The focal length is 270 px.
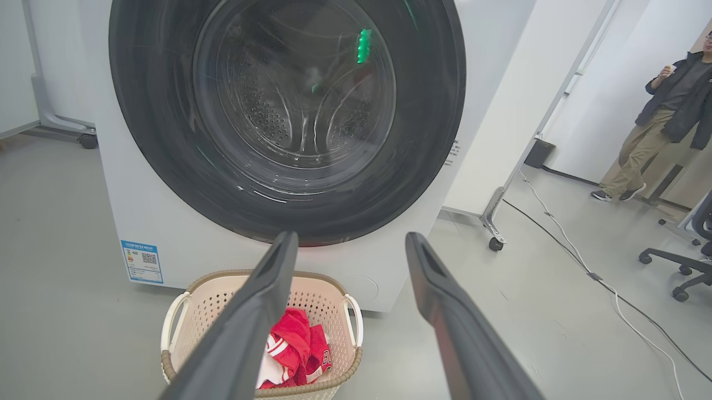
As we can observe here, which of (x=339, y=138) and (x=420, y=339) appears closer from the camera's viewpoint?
(x=339, y=138)

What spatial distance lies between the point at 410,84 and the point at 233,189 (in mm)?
316

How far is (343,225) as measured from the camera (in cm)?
47.2

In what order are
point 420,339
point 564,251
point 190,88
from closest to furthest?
1. point 190,88
2. point 420,339
3. point 564,251

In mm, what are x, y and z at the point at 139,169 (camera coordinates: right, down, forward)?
(-354, -68, 428)

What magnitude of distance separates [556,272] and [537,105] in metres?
0.737

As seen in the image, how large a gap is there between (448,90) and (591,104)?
10.144 ft

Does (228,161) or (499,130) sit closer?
(228,161)

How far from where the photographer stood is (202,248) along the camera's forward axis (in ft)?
1.698

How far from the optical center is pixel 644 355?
905mm

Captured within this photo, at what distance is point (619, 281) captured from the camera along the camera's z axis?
1.286 metres

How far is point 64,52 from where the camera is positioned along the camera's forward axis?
0.747m

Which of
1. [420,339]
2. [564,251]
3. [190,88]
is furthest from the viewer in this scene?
[564,251]

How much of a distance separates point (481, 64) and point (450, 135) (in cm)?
11.8

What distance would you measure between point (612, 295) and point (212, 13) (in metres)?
1.721

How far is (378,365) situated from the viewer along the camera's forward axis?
61.4 centimetres

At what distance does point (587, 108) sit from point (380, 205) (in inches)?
123.14

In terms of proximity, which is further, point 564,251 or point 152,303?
point 564,251

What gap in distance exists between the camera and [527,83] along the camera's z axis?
91.0cm

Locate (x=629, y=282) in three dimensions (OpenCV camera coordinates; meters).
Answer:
(1.387, 0.361, 1.310)

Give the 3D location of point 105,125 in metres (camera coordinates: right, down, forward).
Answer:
(-0.373, -0.128, 0.384)

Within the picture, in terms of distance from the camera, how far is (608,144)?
8.690ft

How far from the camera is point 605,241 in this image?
5.466ft
